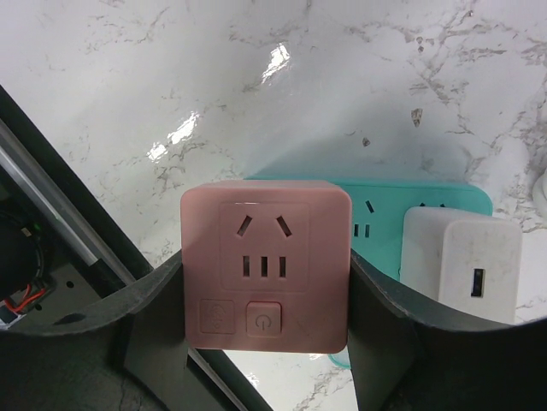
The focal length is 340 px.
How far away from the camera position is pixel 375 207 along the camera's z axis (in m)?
0.193

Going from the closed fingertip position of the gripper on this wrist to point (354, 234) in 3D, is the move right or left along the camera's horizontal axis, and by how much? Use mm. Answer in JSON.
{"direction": "right", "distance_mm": 50}

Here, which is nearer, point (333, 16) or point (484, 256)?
point (484, 256)

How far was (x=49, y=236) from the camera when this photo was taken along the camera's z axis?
0.840 feet

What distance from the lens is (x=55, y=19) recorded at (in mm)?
214

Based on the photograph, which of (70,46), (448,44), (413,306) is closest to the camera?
(413,306)

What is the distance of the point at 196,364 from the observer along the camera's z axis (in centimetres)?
28.7

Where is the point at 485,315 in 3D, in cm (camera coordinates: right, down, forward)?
(9.0, 4.6, 13.9)

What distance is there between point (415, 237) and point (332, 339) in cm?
7.9

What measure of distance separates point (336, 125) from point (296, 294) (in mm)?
131

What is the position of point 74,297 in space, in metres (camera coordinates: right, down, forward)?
(-0.158, 0.073, 0.266)

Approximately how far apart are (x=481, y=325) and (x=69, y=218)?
0.280 meters

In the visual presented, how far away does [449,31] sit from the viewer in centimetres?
19.0

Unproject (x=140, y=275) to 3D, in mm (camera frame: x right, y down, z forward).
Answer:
(-107, 56, 270)

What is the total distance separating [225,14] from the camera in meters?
0.202

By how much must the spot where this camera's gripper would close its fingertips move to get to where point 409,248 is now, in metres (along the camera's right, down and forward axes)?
(0.076, 0.002, 0.029)

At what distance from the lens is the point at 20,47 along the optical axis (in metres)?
0.222

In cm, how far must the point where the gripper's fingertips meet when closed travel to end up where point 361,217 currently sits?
7.2

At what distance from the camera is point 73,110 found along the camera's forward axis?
23.1 centimetres

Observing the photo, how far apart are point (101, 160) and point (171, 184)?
54 mm

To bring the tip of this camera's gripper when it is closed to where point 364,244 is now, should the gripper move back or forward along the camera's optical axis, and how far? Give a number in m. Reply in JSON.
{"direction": "forward", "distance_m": 0.047}

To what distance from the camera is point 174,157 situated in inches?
9.15

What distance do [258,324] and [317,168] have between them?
0.130m

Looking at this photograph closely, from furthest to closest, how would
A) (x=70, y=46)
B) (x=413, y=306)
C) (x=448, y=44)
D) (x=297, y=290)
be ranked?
(x=70, y=46) → (x=448, y=44) → (x=297, y=290) → (x=413, y=306)

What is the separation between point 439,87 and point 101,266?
27.5 centimetres

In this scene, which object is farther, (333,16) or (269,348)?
(333,16)

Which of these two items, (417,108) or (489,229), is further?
(417,108)
